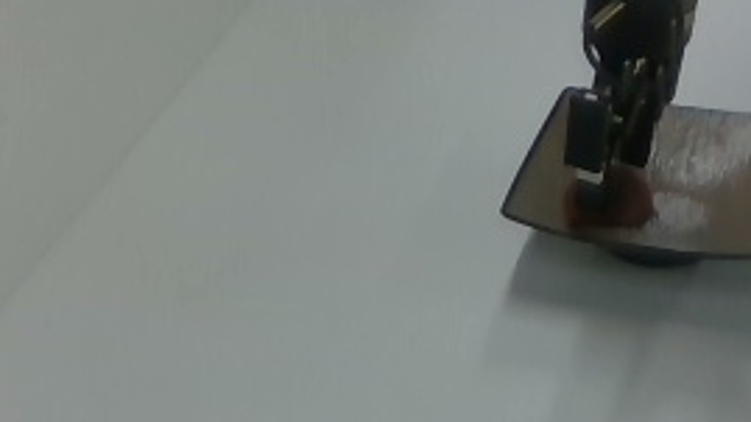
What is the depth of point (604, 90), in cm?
116.5
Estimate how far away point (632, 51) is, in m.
1.156
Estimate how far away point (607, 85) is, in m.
1.170
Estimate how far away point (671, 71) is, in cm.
124.8
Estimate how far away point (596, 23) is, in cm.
116.3
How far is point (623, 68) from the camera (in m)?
1.167
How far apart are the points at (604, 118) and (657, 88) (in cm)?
8.1
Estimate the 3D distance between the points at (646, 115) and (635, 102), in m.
0.073
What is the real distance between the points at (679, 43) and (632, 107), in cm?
5.5
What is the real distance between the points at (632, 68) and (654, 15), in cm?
4.8
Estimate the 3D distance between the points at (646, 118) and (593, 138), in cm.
10.5
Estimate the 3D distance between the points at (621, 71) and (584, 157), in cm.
6.5
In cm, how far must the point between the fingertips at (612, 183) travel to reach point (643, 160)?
3.4
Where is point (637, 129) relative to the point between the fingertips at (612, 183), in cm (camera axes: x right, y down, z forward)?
1.9, -4.0, 0.2
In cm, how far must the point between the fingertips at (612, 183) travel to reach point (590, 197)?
4.7
